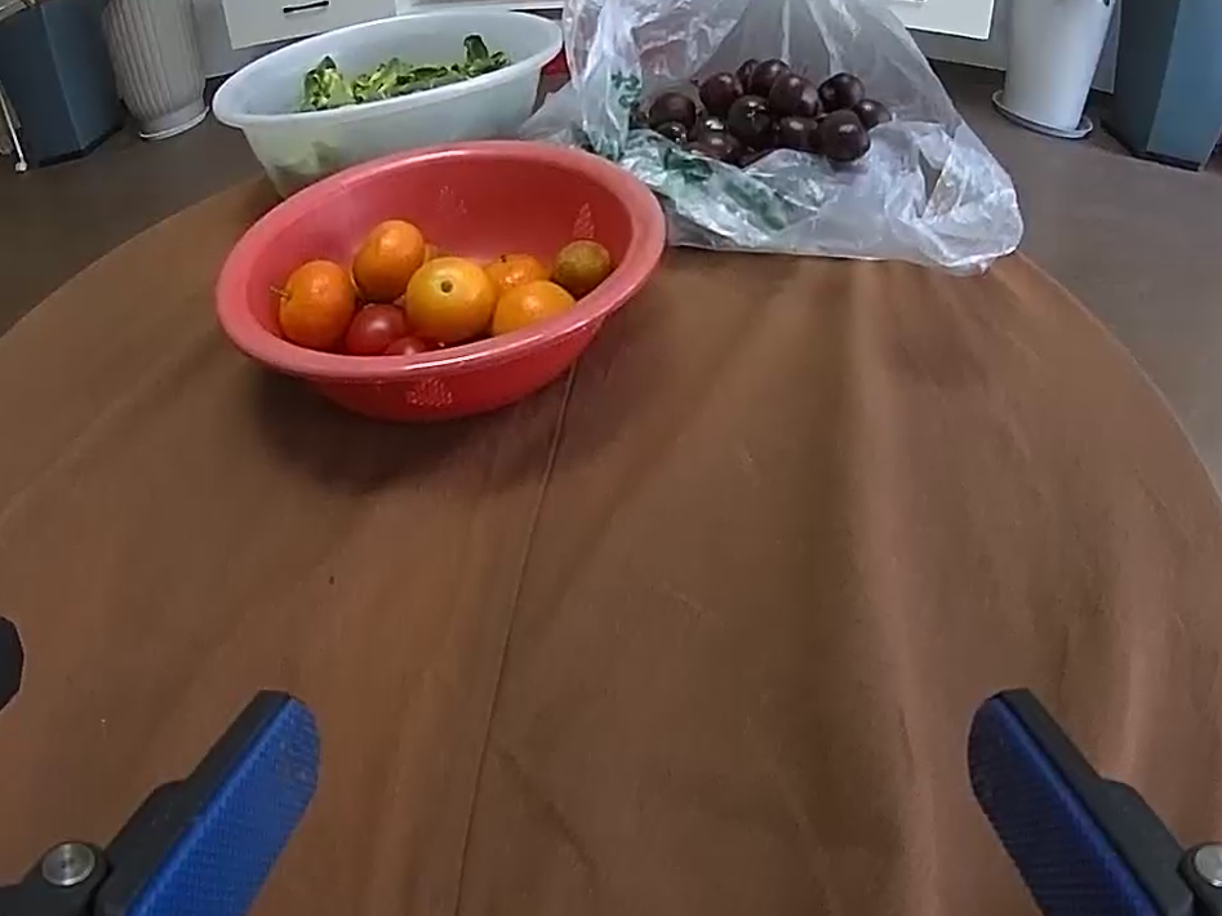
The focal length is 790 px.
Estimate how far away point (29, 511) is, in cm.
28.2
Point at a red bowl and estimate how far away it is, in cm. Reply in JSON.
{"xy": [484, 201], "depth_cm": 39.4}
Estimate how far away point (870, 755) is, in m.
0.206
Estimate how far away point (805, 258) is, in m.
0.405
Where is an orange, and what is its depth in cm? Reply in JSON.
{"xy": [448, 299], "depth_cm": 29.5}
